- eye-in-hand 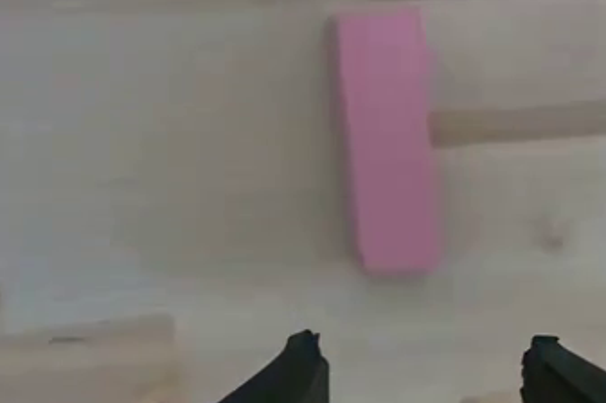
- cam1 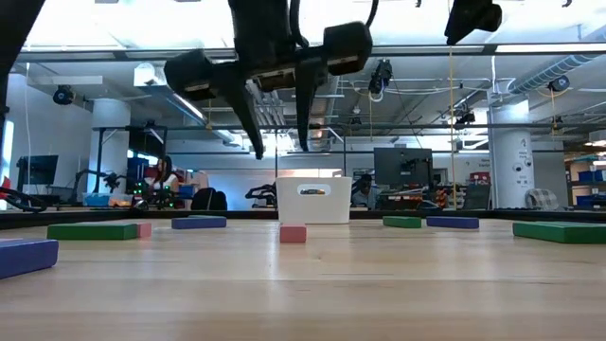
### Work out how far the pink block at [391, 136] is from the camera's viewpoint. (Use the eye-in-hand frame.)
7.0 inches

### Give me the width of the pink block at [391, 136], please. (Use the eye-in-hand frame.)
1.1 inches

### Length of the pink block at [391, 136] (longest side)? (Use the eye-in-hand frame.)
3.1 inches

